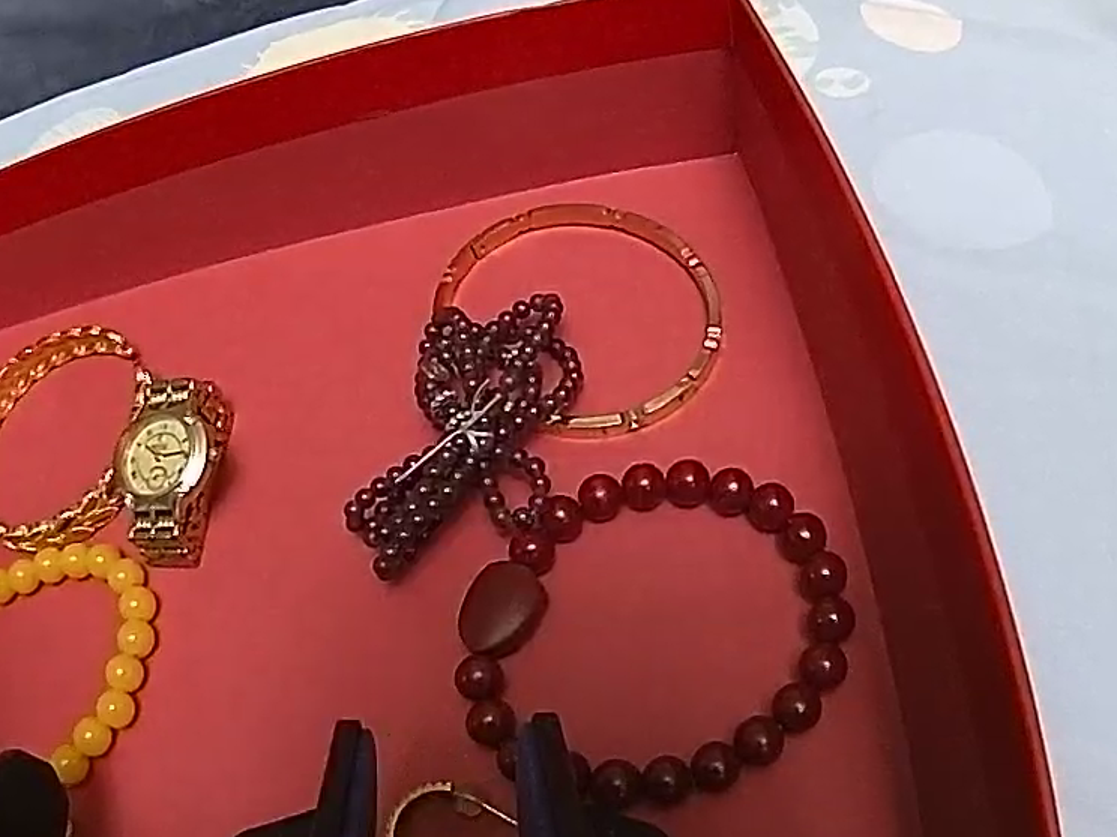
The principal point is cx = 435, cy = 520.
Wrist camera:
What would the coordinates of the watch be in the camera's reference frame (x right, y down, z forward), in mm? (-54, -13, 177)
